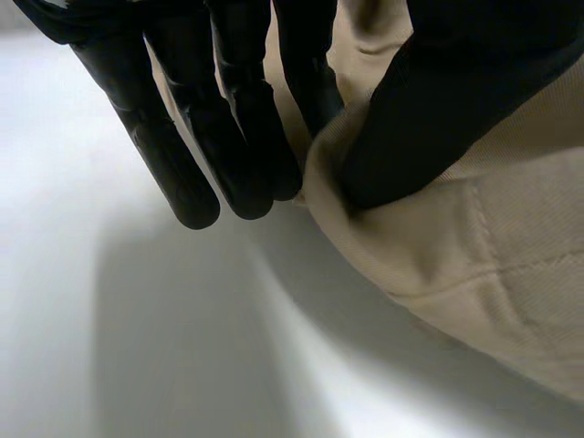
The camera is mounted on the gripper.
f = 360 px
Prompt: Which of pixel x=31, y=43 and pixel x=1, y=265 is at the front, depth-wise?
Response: pixel x=1, y=265

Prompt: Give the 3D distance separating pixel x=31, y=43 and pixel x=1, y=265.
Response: 44.7 cm

